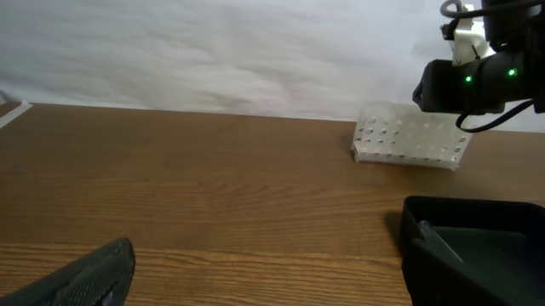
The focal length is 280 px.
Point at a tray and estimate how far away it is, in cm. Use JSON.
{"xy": [477, 229], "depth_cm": 35.1}
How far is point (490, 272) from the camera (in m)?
0.298
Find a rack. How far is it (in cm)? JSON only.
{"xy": [409, 137], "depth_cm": 45.8}
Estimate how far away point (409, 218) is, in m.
0.307
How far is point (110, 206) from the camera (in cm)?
35.5
